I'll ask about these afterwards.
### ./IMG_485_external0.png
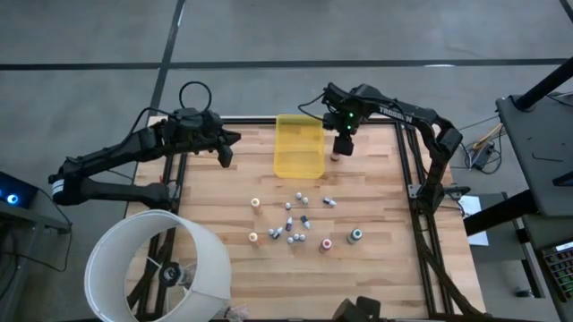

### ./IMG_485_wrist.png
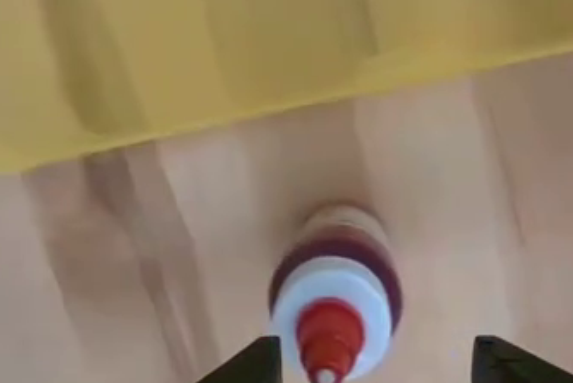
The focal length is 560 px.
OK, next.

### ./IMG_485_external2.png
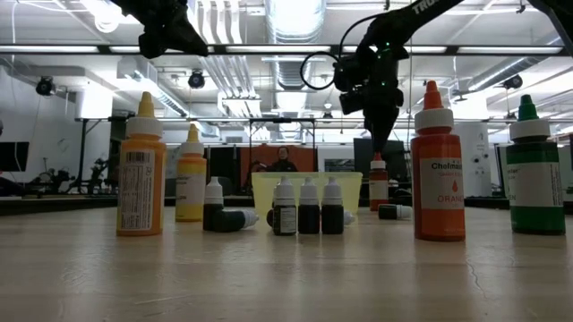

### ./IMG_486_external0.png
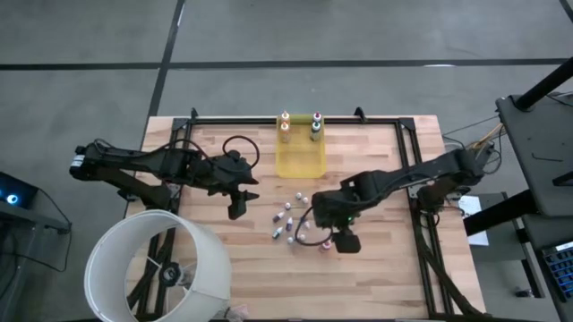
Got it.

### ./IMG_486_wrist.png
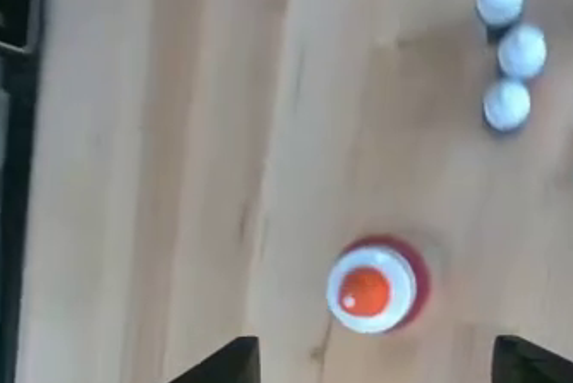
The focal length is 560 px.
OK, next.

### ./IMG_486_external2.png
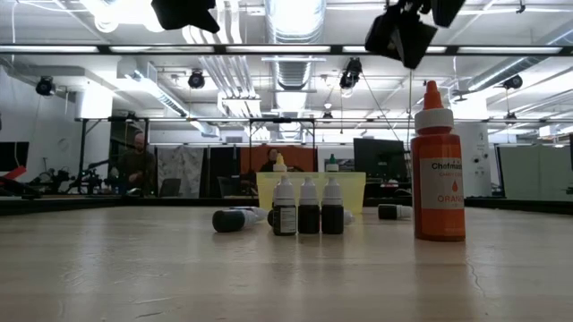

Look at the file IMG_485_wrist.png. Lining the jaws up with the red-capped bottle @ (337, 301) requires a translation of 0.4 inches to the left and 0.3 inches up.
